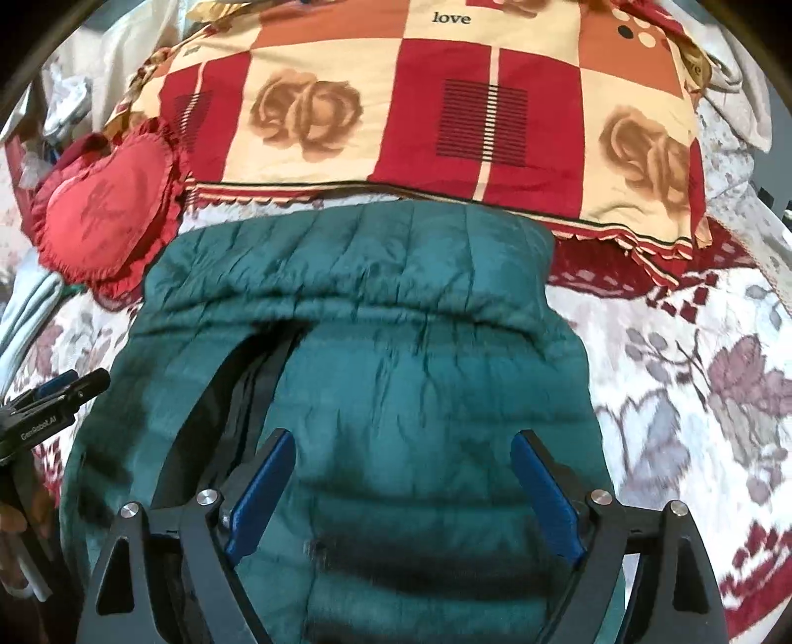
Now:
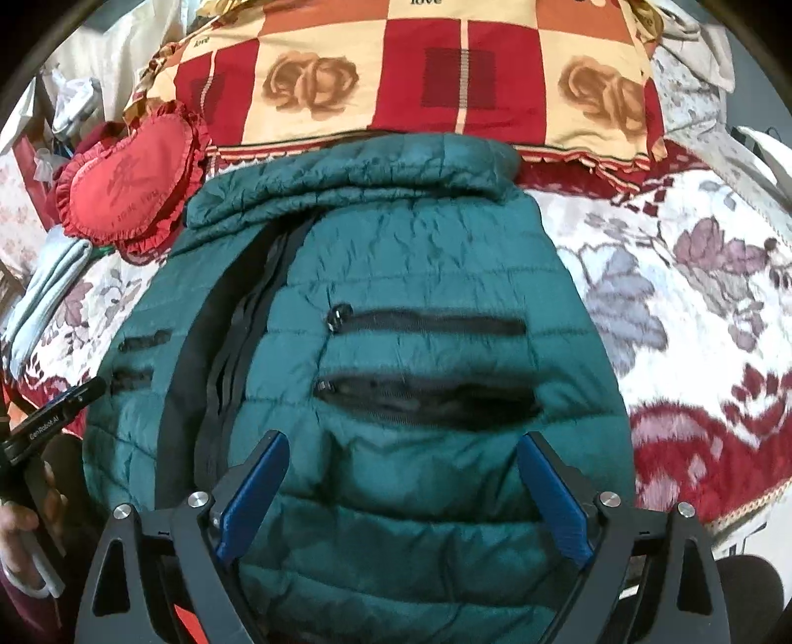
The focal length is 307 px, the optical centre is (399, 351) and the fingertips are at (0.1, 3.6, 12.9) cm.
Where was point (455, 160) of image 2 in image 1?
[488, 282]
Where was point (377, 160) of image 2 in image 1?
[377, 269]
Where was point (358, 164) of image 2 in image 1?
[351, 273]
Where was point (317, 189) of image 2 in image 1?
[295, 295]
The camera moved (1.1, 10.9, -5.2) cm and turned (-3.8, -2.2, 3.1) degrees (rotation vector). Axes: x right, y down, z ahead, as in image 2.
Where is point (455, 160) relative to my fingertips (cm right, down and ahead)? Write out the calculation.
In image 1: (488, 282)
Lens distortion: too large to triangulate
Depth by eye ≈ 23.0 cm
Right of the camera ≈ 5.0 cm
Down from the camera ≈ -16.9 cm
Offset = (right, down, depth) - fingertips = (5.0, -16.9, 23.0) - (0.1, 3.6, 12.9) = (4.9, -20.5, 10.1) cm
Between the fingers? no
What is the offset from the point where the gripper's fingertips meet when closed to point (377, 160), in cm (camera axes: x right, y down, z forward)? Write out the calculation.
In image 1: (377, 269)
Lens distortion: too large to triangulate
Depth by eye ≈ 24.6 cm
Right of the camera ≈ -2.0 cm
Down from the camera ≈ -17.8 cm
Offset = (right, down, depth) - fingertips = (-2.0, -17.8, 24.6) - (0.1, 3.6, 12.9) = (-2.1, -21.4, 11.7) cm
Between the fingers? no
